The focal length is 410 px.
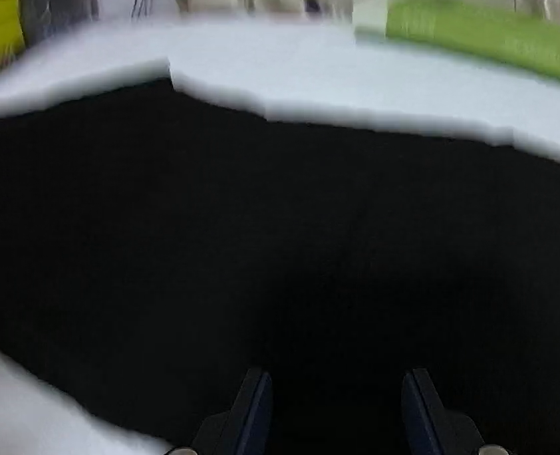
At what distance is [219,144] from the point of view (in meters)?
0.226

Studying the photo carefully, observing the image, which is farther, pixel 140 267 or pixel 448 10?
pixel 448 10

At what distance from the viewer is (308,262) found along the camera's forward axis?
6.06 inches

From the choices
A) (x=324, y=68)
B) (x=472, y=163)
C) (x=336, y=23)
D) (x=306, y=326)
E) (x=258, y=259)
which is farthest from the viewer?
(x=336, y=23)

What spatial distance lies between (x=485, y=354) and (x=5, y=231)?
24.2 centimetres

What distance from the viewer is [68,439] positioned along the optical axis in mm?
122

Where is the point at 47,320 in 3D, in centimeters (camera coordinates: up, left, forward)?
(-3.5, 9.8, 14.8)

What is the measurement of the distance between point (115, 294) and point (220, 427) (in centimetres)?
8.8

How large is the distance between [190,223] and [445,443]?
138mm

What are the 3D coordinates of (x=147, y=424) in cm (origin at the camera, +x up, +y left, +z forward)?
(-6.4, 4.7, 12.2)

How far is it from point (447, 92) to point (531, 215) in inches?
6.99

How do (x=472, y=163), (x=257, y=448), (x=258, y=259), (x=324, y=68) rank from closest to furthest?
(x=257, y=448), (x=258, y=259), (x=472, y=163), (x=324, y=68)

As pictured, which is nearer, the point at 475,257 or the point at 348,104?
the point at 475,257

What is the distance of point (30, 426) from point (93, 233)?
9.2 cm

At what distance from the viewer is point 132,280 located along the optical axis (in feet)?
0.517

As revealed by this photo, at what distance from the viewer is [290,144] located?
8.55 inches

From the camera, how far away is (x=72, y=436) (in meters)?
0.123

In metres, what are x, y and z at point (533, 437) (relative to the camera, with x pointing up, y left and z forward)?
(-0.064, -0.078, 0.097)

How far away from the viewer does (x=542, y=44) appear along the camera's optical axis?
0.317m

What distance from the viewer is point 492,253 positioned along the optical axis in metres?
0.145

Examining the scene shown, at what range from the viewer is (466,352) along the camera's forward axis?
0.396 feet

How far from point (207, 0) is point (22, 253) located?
523 millimetres

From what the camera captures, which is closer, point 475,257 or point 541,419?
point 541,419
